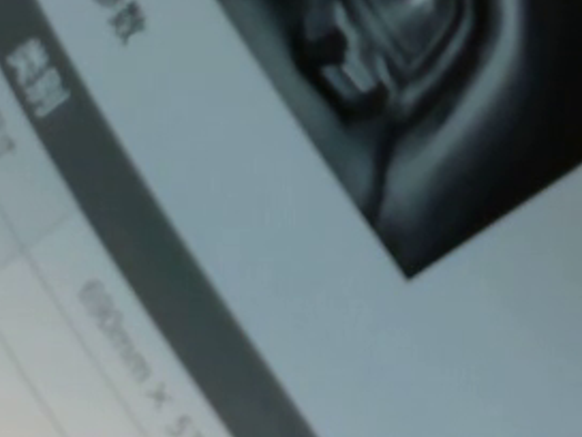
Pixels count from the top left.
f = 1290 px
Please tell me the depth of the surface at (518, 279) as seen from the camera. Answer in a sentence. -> The camera is separated from the surface at (518, 279) by 12 cm.
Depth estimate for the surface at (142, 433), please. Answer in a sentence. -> The camera is separated from the surface at (142, 433) by 13 cm.
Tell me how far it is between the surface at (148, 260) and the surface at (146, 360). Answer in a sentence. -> The distance from the surface at (148, 260) to the surface at (146, 360) is 1 cm.
